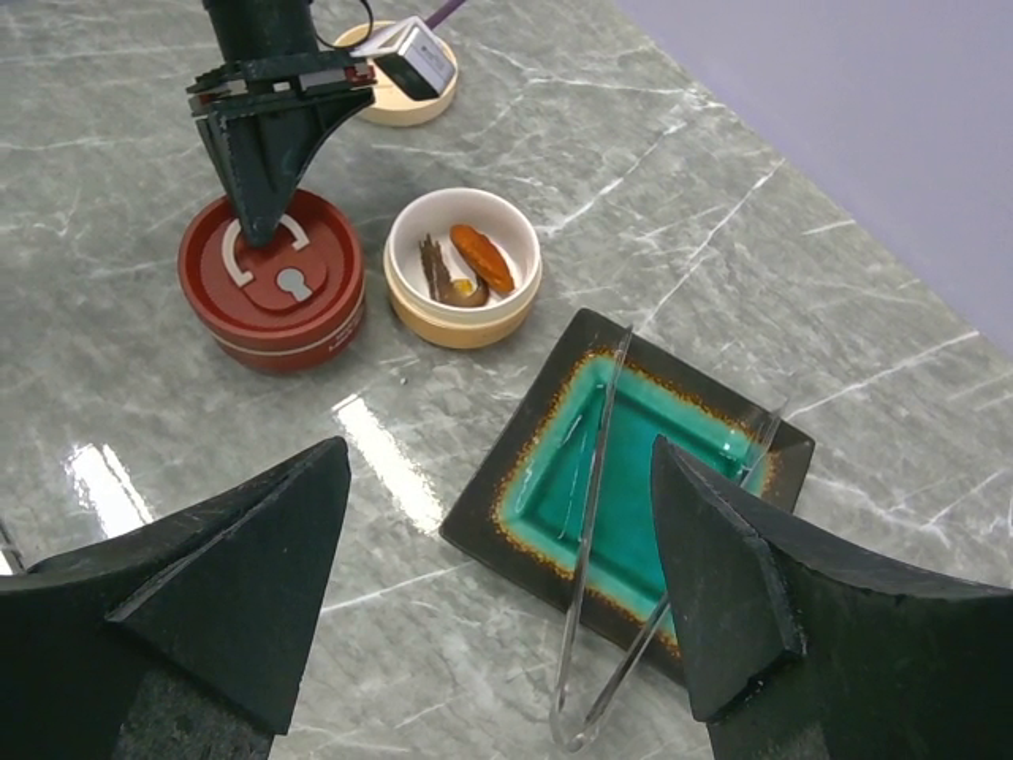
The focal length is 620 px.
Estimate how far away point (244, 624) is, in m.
0.094
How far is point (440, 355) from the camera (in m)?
0.474
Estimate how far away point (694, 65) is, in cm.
65.2
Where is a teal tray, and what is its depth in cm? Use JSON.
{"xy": [483, 531], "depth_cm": 40.1}
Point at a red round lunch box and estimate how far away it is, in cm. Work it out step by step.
Location: (271, 309)
Edges: (182, 290), (363, 275)
Span in pixels = √((363 − 182)² + (290 − 275)²) = 182 px
Actual span ≈ 11.2 cm
Depth = focal length × actual span / span in pixels = 620 × 11.2 / 182 = 38.2 cm
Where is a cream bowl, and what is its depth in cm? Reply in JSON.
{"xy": [462, 309], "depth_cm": 42.7}
